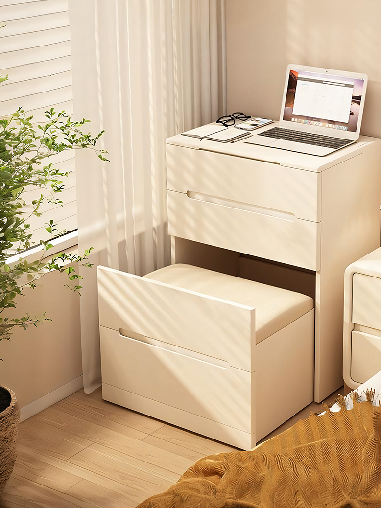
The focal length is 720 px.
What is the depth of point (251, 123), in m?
2.842
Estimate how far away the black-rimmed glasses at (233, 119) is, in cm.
293.4
